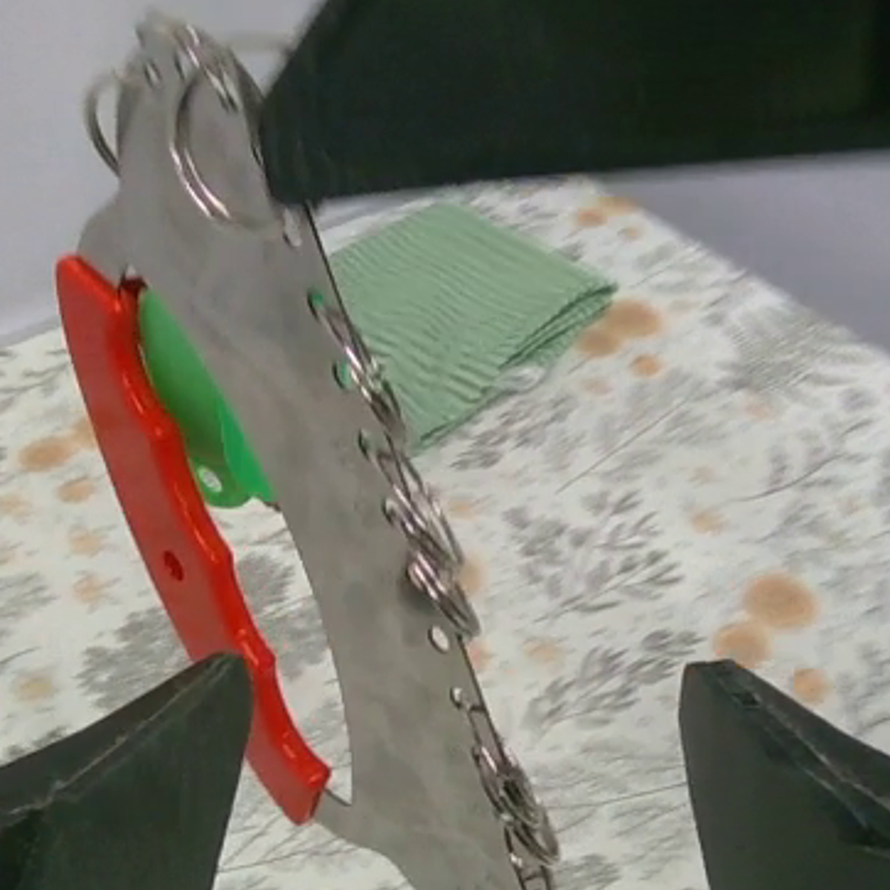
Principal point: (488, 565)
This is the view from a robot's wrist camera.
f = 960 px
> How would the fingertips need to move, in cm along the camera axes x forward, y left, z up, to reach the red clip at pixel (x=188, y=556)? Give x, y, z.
(2.7, 5.1, 2.0)
